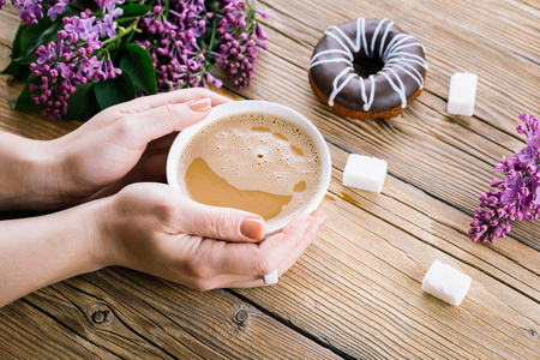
(1) Tell me the width of the chocolate glazed donut in the real world. Give it in centimeters. Round it. Number only.
Solution: 9
(2) Could a parallel gripper set to 20 centimeters close around the white ceramic cup? Answer yes or no.
Solution: yes
(3) Am I right that the white sugar cube at 447,283 is wider than 1 centimeter? Answer yes or no.
Solution: yes
(4) Find the real distance, not the image one, between the white sugar cube at 447,283 and the white ceramic cup at 255,109. Give it in centimeters. Round it. Number only.
Solution: 17
(5) Find the depth of the chocolate glazed donut. Give it in centimeters. Round it. Number only.
Solution: 58
